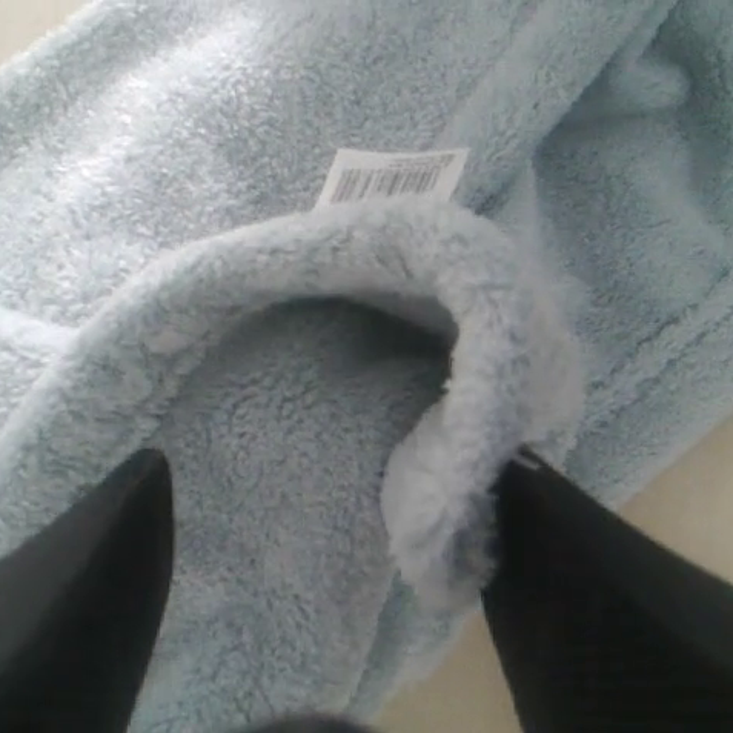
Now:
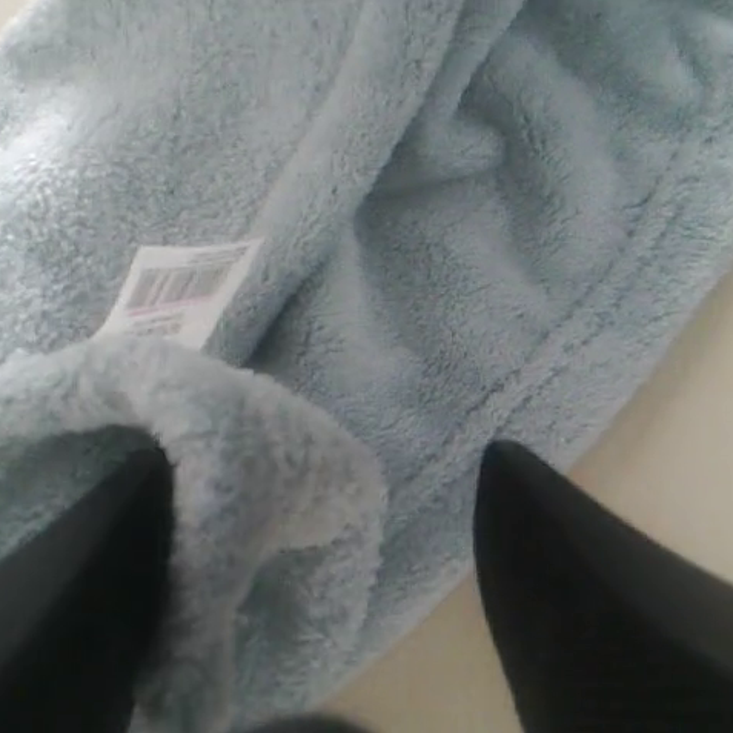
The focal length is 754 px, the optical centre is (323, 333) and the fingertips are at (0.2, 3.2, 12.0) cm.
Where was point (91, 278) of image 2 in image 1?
[273, 180]
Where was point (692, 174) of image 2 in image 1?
out of view
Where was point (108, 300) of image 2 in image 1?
[290, 202]
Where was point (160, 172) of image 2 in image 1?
[350, 81]
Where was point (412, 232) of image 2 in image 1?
[591, 163]
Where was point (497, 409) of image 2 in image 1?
[671, 341]
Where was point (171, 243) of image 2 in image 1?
[362, 149]
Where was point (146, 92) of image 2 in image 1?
[342, 0]
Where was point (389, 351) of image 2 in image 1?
[559, 278]
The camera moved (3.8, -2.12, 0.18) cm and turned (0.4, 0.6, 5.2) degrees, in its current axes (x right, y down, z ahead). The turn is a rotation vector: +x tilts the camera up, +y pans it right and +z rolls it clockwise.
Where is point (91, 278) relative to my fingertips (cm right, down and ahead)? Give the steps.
Same point in image 1: (273, 180)
Lens distortion: small
With the camera's turn undone = (273, 180) rotated by (-0.4, -0.6, -5.2) degrees = (252, 191)
Shift in x = 252 - 91 = 161 px
Pixels from centre = 252 - 323 = -71 px
Depth = (focal length · move right - pixels from centre · move ahead) / shift = (754 · 3.8 - (-71) · 0.18) / 161 = (2865.2 - (-12.78)) / 161 = 2877.98 / 161 = 17.9 cm
Right of the camera = (x - centre x) · depth / focal length = (91 - 323) · 17.9 / 754 = -5.5 cm
Down from the camera = (y - centre y) · depth / focal length = (278 - 333) · 17.9 / 754 = -1.3 cm
Offset = (right, down, depth) - fingertips = (-5.5, -1.3, 17.9) - (0.2, 3.2, 12.0) = (-5.7, -4.5, 5.9) cm
Between the fingers? no
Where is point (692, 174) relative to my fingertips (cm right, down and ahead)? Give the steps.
Same point in image 1: out of view, so can't triangulate
Depth ≈ 18.4 cm
Right of the camera = (x - centre x) · depth / focal length = (692 - 323) · 18.4 / 754 = 9.0 cm
Down from the camera = (y - centre y) · depth / focal length = (174 - 333) · 18.4 / 754 = -3.9 cm
Offset = (right, down, depth) - fingertips = (9.0, -3.9, 18.4) - (0.2, 3.2, 12.0) = (8.8, -7.1, 6.4) cm
Between the fingers? no
